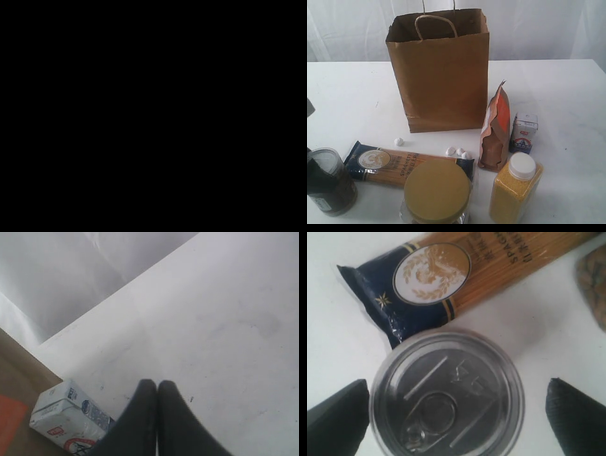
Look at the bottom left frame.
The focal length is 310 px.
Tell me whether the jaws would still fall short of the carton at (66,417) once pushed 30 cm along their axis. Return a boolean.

False

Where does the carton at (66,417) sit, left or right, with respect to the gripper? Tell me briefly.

From what I can see, left.

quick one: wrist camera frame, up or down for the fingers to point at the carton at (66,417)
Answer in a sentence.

Move down in the image.

